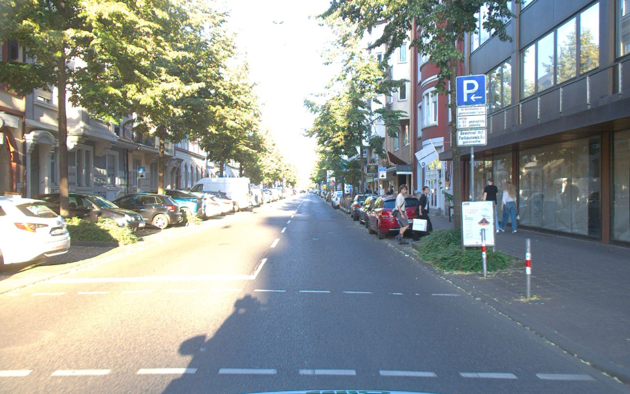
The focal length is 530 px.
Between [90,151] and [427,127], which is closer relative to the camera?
[90,151]

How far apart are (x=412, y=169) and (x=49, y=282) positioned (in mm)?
31241

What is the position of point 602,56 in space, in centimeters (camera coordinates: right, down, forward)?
(730, -337, 1372)

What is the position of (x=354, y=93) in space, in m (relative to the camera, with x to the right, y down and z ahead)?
(2.35, -6.48, 35.91)

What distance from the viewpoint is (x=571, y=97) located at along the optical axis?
612 inches

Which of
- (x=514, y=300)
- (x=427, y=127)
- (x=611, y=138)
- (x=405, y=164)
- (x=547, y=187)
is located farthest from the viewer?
(x=405, y=164)

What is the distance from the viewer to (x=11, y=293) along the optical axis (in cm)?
852

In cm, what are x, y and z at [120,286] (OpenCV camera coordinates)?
(-338, 149, 896)

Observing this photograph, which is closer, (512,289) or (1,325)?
(1,325)

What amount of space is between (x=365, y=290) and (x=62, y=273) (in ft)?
20.2

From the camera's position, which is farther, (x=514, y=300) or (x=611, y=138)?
(x=611, y=138)

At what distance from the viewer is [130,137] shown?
1383 inches

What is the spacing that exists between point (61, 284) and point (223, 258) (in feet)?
12.7

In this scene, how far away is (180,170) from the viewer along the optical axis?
4977cm

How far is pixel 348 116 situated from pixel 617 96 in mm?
22971

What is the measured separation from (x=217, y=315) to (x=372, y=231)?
1515cm

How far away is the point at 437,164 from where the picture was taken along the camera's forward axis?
103 ft

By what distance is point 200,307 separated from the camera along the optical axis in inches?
281

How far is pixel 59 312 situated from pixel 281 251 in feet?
24.6

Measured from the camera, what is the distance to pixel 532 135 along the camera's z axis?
49.4 ft

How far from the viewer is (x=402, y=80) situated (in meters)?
36.6

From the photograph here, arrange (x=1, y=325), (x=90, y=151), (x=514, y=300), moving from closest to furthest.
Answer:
(x=1, y=325) < (x=514, y=300) < (x=90, y=151)

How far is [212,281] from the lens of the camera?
30.5 feet
